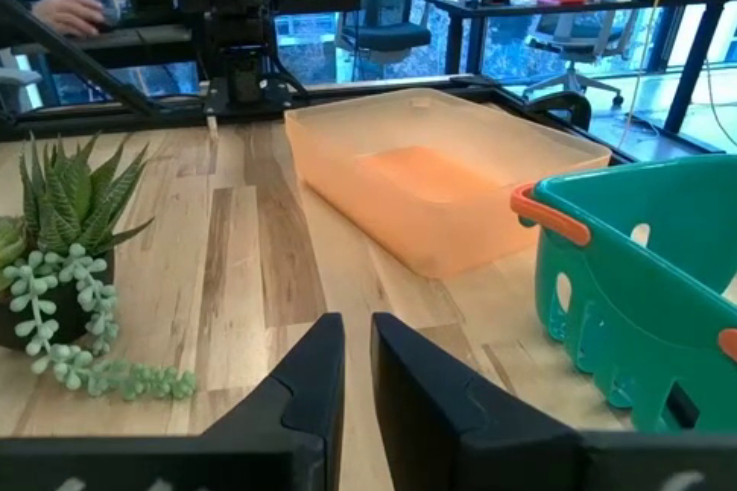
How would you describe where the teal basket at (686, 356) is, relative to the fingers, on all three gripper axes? right by 0.133 metres, down by 0.050 metres and forward by 0.066 metres
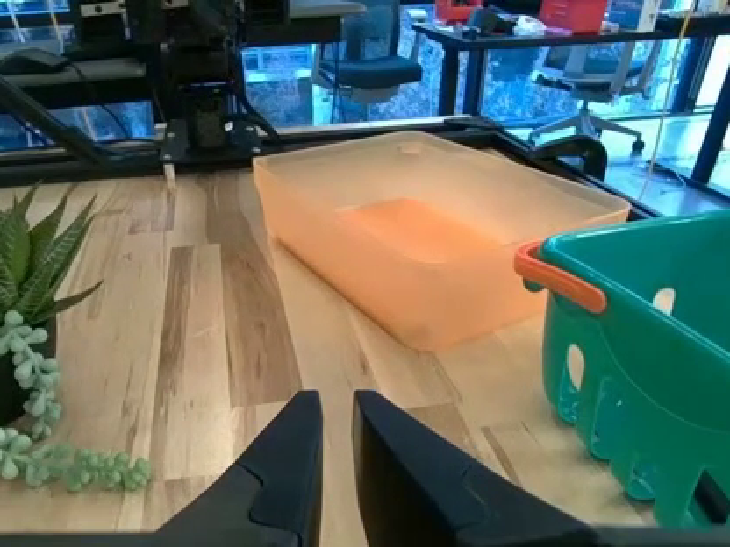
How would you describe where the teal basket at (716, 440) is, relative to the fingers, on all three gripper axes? right by 0.133 metres, down by 0.050 metres and forward by 0.066 metres
